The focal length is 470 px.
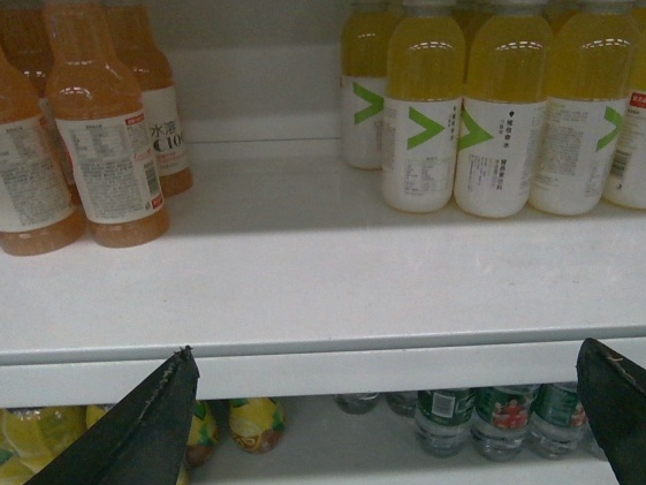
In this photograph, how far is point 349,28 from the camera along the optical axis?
1.522ft

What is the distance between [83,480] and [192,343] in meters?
0.223

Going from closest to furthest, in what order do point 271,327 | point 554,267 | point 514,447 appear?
point 271,327 → point 554,267 → point 514,447

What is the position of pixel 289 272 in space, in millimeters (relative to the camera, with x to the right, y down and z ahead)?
(-24, 23, 346)

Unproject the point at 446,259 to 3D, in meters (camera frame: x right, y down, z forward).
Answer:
(0.095, 0.014, 0.353)

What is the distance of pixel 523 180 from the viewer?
1.253 feet

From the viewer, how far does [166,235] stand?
407mm

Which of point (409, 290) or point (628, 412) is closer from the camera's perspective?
point (628, 412)

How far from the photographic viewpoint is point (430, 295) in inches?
12.28

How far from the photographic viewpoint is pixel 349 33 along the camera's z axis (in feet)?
1.521

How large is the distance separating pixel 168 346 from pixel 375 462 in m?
0.348

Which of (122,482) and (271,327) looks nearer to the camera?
(122,482)

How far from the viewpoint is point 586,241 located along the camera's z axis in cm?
36.6

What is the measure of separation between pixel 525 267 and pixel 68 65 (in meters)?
0.359

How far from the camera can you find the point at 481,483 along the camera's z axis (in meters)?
0.493

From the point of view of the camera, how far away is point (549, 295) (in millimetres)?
306

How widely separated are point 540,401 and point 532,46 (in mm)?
360

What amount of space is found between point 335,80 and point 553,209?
10.60 inches

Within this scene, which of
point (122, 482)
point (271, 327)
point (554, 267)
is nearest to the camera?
point (122, 482)

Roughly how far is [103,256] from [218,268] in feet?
0.326

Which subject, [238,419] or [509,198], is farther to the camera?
[238,419]

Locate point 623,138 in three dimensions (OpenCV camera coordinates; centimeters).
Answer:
(25.8, -8.9, 39.0)

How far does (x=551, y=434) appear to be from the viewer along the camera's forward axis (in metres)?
0.496
